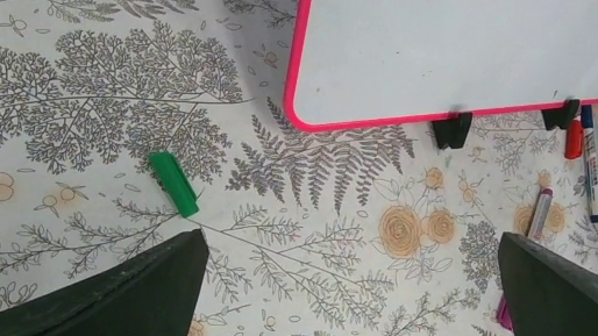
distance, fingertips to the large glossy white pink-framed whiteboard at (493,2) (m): 0.265
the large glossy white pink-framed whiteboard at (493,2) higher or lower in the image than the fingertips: higher
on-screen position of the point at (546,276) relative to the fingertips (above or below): below
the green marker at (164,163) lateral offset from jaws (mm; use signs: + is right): -110
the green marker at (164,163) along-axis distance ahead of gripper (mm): 113
